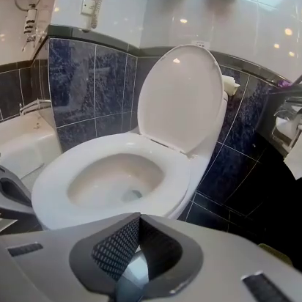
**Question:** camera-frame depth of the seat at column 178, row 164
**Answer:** 367 millimetres

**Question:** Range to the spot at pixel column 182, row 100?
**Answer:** 427 millimetres

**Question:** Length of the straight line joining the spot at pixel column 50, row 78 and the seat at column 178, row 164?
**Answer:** 619 millimetres

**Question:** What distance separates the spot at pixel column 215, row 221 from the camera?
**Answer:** 591 millimetres

